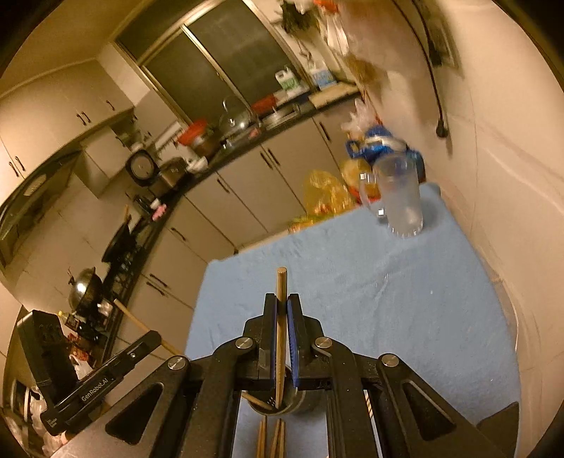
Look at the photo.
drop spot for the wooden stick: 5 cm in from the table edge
Question: Need depth of point <405, 253> from the camera. I need it in cm. Return JSON.
Answer: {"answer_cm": 36.7}

Question: Point <296, 134> — depth (cm)? Return JSON.
Answer: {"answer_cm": 120.0}

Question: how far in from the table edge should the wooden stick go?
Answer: it should go 5 cm in from the table edge.

Question: Need to know if the spot at <287, 405> is further from the camera than point <272, 274>. Return JSON.
Answer: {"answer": false}

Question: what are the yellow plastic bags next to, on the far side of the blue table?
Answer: the clear pitcher

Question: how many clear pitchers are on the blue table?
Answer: just one

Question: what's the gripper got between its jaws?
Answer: a thin wooden stick

